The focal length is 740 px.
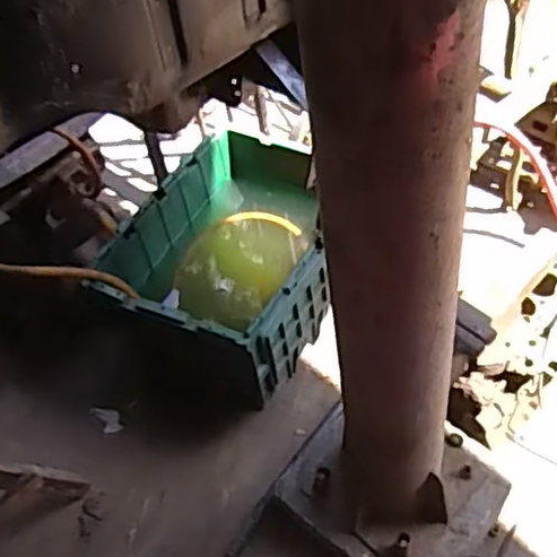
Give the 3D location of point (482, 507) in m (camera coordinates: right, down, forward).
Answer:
(0.391, 0.439, 1.376)

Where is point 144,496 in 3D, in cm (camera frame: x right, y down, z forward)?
(-28.2, 46.2, 157.6)

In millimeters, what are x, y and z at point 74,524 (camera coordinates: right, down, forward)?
(-422, 512, 1556)

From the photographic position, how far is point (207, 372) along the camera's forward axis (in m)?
1.67

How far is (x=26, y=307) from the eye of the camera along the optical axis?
178.1cm

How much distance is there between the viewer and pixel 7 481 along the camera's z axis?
1384 millimetres

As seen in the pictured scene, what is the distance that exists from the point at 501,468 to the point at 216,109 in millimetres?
1408

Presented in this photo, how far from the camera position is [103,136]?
8.103 ft

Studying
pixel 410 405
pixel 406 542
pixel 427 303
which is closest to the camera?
pixel 427 303

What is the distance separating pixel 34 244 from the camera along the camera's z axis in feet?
6.04

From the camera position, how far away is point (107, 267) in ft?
5.39

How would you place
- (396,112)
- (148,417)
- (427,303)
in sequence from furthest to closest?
(148,417), (427,303), (396,112)

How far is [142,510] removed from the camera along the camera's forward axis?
1558 millimetres

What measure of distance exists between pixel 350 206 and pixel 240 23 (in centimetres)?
47.6

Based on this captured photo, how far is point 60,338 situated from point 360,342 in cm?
105.6

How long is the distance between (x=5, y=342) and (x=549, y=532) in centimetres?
129.1

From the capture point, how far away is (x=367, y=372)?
1010 mm

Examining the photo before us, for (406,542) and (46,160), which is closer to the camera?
(406,542)

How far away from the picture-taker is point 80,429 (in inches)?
71.12

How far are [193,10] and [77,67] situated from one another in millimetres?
200

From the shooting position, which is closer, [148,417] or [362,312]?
[362,312]

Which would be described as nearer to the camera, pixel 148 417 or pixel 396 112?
pixel 396 112

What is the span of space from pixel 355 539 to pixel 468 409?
1.108 ft
